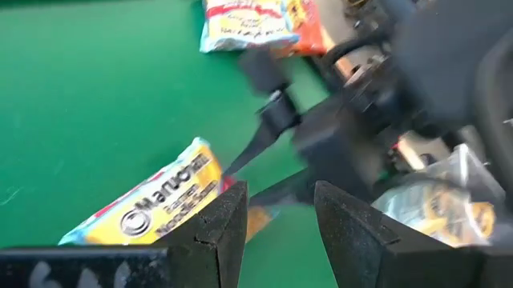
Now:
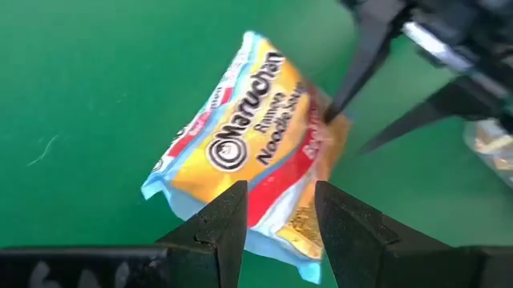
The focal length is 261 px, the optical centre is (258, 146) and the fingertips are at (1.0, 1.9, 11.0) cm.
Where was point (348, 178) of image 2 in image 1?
[252, 258]
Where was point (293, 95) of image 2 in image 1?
[206, 189]
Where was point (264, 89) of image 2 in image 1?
[186, 178]
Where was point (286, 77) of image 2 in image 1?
[206, 173]
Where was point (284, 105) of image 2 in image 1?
[196, 194]
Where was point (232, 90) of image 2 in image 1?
[163, 173]
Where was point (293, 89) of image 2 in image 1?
[208, 184]
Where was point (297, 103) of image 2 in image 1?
[206, 195]
